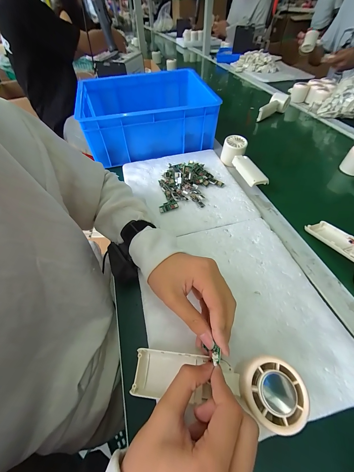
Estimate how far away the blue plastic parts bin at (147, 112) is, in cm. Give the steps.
Edges: (75, 119), (221, 99)
Actual size ≈ 41.5 cm
Size in the image = √((221 − 75)² + (119 − 99)²) = 147 px
Focal length ≈ 200 px
Depth = focal length × actual size ÷ size in the image = 200 × 41.5 ÷ 147 = 56.5 cm
